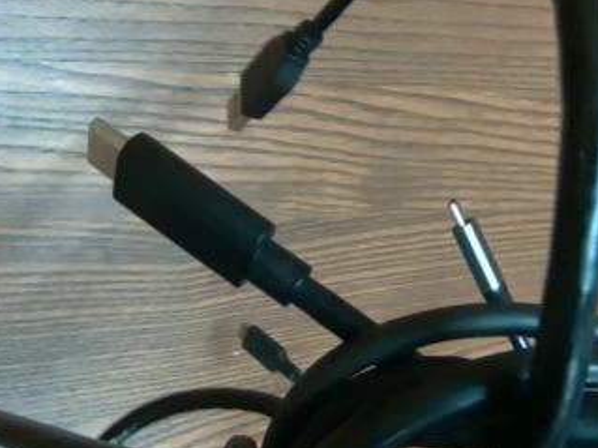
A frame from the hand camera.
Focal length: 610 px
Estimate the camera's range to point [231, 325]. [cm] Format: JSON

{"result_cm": 31.6}

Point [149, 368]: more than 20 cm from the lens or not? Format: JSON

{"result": true}

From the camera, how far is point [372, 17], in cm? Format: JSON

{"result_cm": 34.1}

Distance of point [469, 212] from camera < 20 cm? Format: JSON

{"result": false}

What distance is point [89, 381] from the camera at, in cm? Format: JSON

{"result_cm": 28.2}

